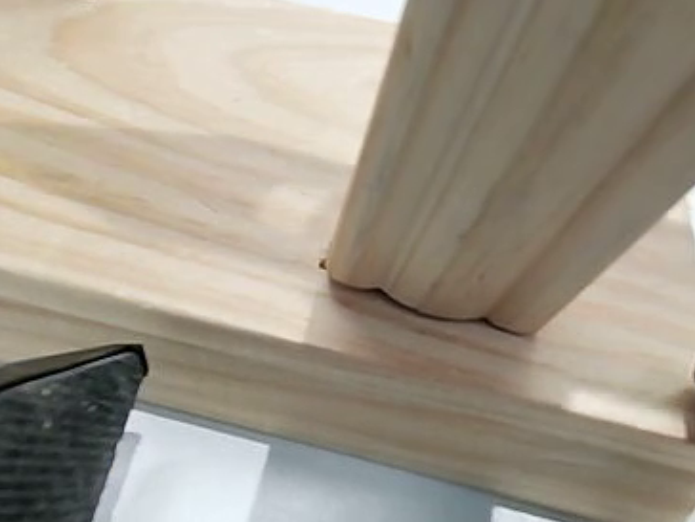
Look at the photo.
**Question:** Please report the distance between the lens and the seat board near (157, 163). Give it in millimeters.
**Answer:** about 129 mm

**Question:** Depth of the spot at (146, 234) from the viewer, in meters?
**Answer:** about 0.110 m

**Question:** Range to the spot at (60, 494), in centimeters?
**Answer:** about 7.7 cm

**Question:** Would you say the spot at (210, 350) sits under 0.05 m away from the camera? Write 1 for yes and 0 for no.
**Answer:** 0

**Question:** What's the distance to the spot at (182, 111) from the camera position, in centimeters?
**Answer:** about 14.8 cm

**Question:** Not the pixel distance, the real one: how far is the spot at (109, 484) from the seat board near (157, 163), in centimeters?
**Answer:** about 6.4 cm

